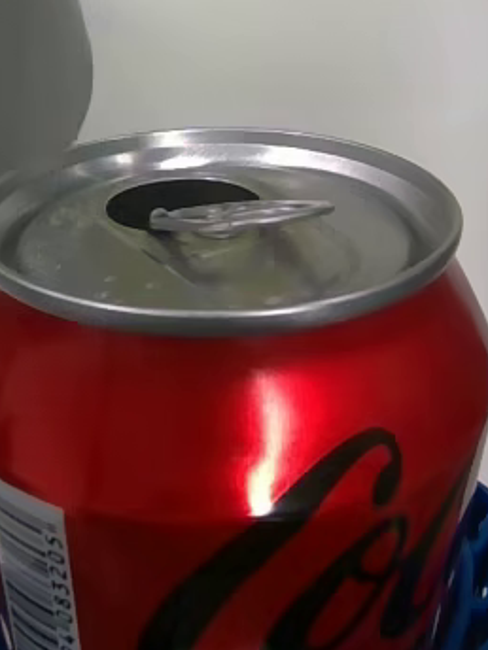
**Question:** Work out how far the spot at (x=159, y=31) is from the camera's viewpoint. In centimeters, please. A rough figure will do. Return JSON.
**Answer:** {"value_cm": 39}

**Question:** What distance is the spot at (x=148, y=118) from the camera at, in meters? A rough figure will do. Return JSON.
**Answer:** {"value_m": 0.39}

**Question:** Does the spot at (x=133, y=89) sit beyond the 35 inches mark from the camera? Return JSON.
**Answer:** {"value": false}

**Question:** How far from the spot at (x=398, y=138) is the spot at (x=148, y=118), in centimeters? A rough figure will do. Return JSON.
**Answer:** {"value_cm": 14}

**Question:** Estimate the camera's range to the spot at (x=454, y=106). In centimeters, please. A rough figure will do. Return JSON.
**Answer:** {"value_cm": 40}

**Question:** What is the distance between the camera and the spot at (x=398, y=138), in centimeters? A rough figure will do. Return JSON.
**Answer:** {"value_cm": 39}

